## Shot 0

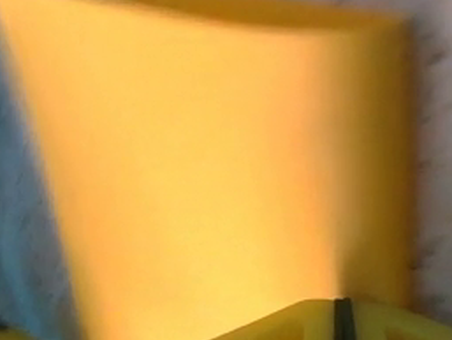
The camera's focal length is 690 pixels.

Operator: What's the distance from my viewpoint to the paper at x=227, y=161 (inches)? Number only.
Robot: 4.3
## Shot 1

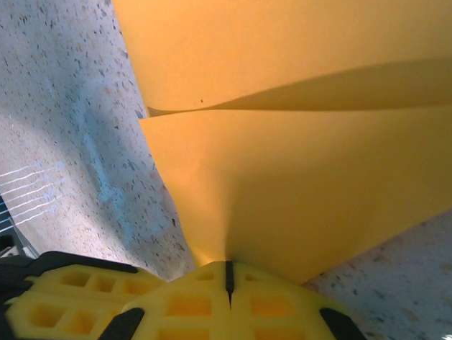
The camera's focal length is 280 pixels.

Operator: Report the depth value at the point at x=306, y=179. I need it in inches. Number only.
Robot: 2.4
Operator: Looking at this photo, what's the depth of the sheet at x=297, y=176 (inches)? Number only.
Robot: 2.4
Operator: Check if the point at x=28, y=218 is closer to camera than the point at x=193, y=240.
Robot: No.
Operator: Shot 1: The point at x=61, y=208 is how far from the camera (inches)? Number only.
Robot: 9.0
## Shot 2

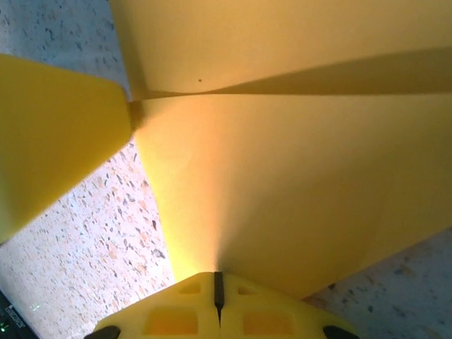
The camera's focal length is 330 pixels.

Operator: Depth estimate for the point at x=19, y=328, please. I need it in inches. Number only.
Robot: 14.3
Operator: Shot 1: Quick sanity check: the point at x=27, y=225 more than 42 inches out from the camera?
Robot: No.
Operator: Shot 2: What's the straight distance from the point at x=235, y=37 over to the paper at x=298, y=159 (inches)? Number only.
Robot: 1.1
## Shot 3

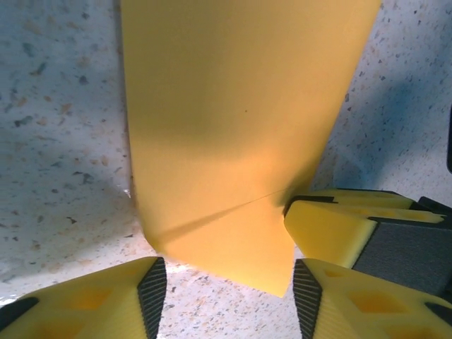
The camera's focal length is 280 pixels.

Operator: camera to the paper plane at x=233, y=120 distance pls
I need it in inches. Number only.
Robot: 4.0
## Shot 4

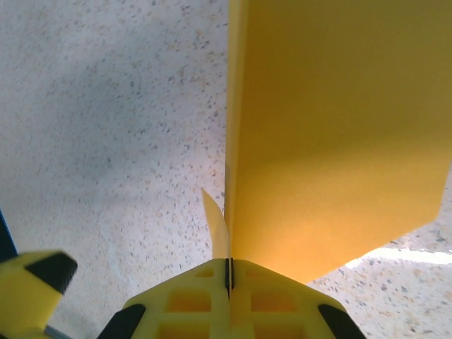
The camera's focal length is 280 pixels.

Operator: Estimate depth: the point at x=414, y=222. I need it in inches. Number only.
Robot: 5.5
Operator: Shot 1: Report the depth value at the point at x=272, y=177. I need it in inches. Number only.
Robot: 2.6
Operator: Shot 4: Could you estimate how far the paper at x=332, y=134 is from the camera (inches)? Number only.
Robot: 5.5
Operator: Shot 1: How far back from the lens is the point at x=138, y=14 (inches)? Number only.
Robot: 3.0
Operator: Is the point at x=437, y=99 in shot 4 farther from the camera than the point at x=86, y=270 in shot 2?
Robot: No.
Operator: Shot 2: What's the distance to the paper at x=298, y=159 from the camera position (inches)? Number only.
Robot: 2.5
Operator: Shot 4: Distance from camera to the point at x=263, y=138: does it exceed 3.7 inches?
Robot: Yes.
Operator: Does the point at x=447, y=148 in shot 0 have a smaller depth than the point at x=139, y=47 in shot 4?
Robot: Yes.
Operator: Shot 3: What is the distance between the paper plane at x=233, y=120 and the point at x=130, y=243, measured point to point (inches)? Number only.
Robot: 2.4
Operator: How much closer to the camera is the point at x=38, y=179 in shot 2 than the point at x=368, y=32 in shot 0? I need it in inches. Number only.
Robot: 0.9
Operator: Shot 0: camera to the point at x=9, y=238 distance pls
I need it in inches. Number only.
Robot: 8.1
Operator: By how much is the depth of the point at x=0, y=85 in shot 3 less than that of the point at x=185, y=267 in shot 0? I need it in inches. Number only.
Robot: 2.6
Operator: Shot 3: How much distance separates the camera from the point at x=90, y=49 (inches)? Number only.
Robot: 2.7
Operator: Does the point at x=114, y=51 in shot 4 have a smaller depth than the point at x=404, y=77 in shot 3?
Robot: No.
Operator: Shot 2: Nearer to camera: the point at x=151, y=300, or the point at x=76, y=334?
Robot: point at x=151, y=300
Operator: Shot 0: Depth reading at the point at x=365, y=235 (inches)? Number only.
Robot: 3.6
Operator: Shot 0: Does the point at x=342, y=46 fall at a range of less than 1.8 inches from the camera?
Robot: No.
